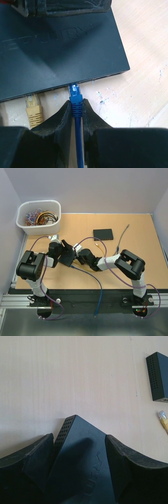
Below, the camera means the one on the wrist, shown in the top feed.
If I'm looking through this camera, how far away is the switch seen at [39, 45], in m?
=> ~0.134 meters
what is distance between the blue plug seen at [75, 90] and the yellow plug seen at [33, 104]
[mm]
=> ~44 millimeters
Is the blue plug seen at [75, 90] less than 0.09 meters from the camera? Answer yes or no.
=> no
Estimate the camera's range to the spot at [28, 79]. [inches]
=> ~5.1 inches
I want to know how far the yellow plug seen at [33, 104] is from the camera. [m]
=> ~0.136 meters
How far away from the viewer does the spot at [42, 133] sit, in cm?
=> ~6.6 centimeters
